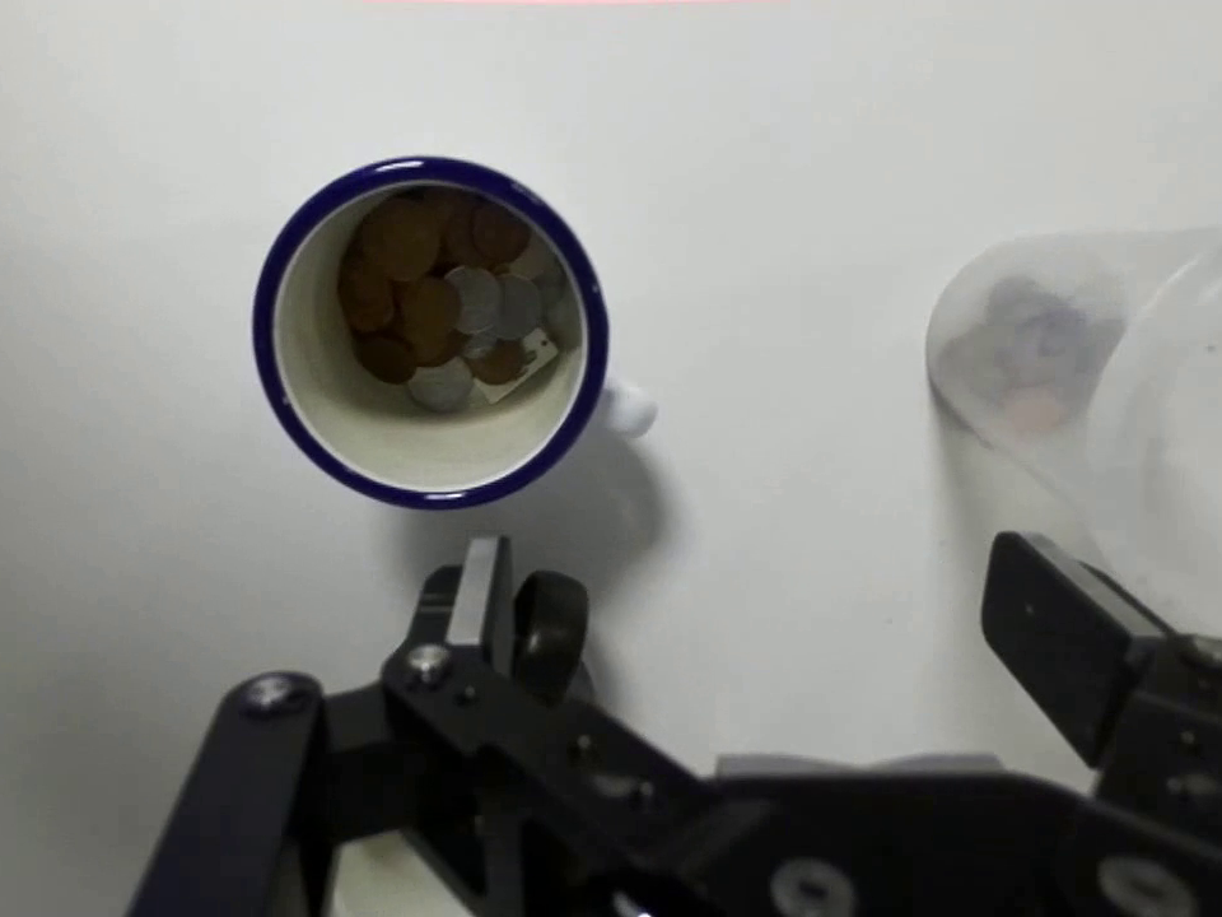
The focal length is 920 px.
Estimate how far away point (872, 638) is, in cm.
36.5
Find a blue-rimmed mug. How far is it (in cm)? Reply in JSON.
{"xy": [425, 460], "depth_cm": 27.6}
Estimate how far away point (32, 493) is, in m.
0.32
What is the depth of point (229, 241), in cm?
30.1
